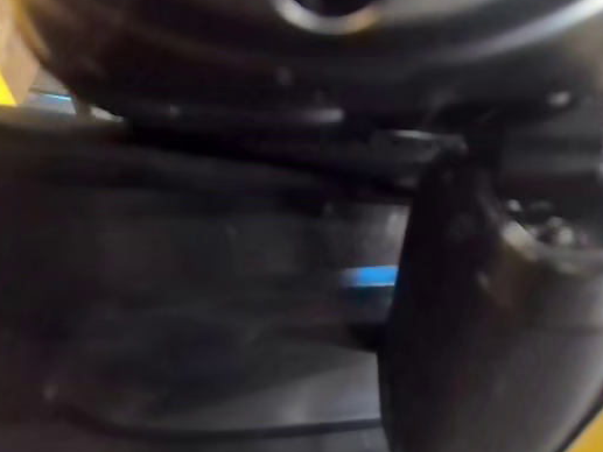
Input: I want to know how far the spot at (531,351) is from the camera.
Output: 2 inches
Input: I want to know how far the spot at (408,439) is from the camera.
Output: 3 inches
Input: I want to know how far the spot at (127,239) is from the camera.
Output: 3 inches
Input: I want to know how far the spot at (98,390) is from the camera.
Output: 3 inches
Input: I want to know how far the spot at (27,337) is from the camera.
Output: 3 inches
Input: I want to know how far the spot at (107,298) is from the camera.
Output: 3 inches
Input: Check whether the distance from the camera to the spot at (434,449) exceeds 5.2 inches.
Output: no
